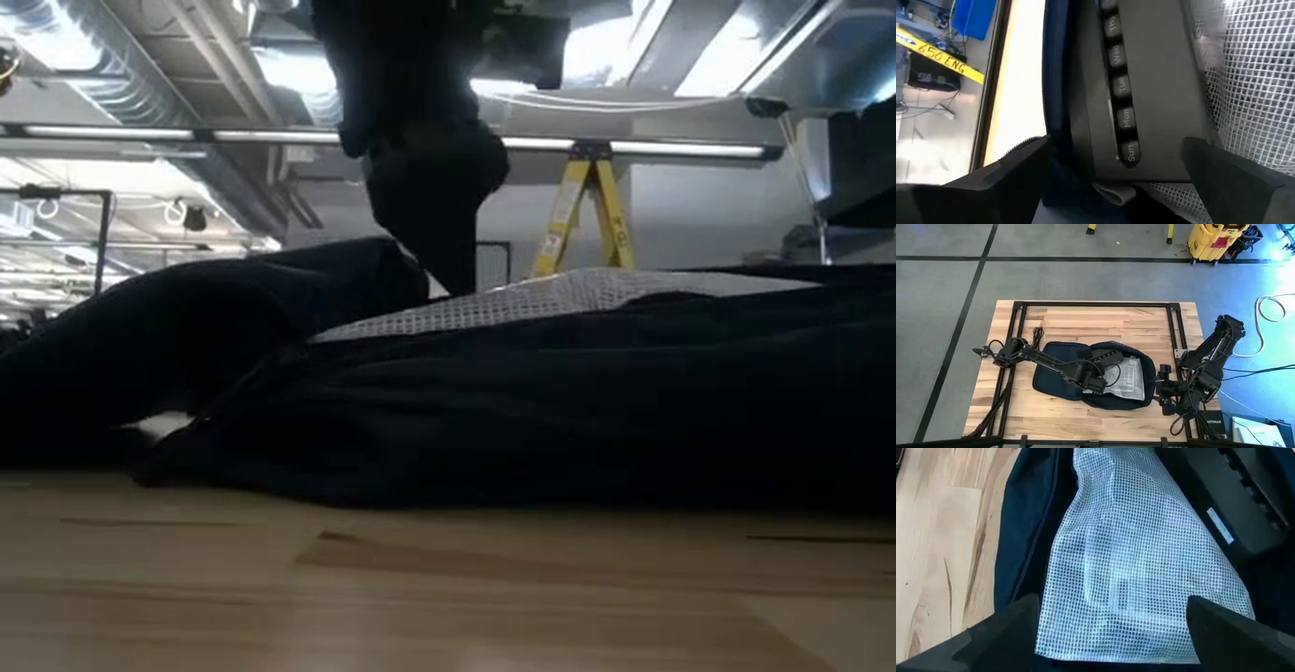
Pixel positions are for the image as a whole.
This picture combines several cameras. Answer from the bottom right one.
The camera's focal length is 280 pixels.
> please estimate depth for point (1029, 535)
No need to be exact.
approx. 25 centimetres
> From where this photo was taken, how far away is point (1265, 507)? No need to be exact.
approx. 27 centimetres
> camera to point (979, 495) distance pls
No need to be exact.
approx. 33 centimetres
